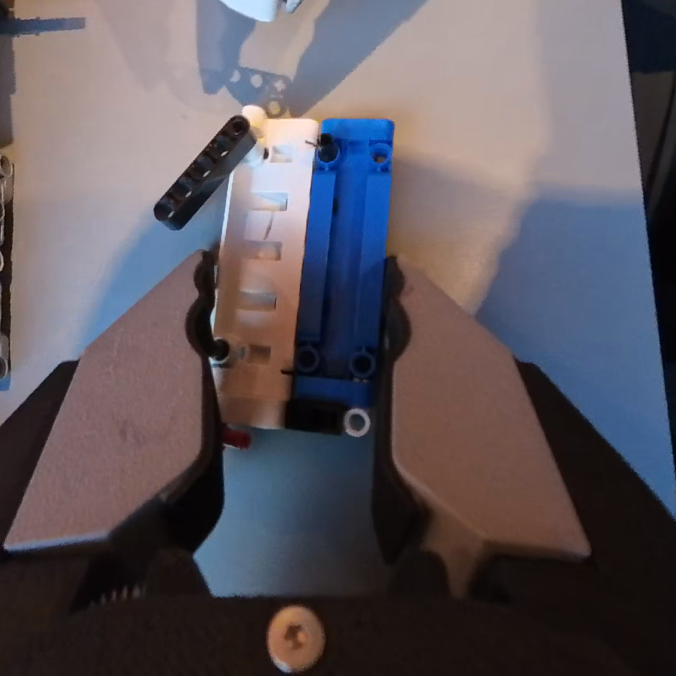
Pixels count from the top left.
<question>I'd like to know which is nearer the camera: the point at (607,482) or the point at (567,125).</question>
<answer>The point at (607,482)</answer>
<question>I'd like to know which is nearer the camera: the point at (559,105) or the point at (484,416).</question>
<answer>The point at (484,416)</answer>
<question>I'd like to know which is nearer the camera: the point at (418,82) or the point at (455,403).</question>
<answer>The point at (455,403)</answer>
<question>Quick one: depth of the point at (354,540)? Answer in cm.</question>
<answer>14.7 cm</answer>
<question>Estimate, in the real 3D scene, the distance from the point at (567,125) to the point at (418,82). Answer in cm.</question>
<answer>5.2 cm</answer>
